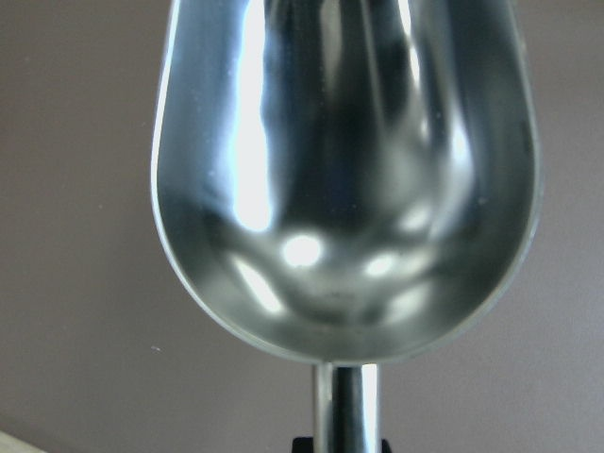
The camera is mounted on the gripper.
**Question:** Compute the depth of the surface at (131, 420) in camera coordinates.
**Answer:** About 0.283 m.

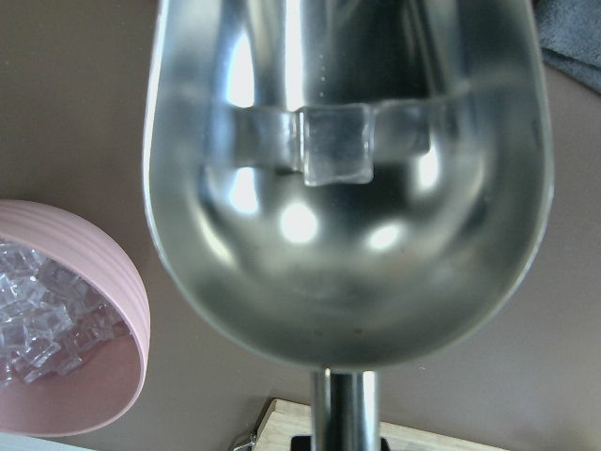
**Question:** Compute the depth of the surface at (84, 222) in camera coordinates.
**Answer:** About 0.316 m.

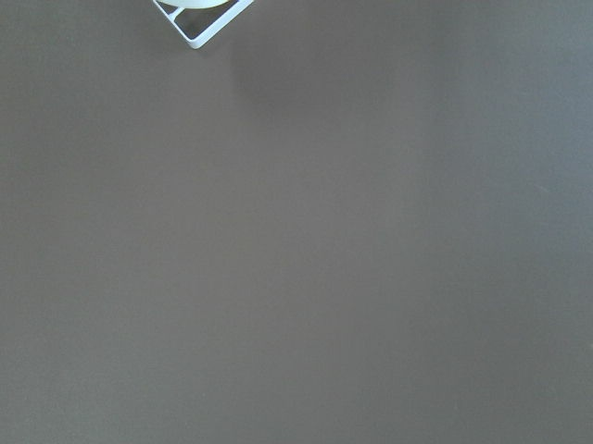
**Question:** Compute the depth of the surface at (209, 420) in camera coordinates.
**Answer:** About 0.342 m.

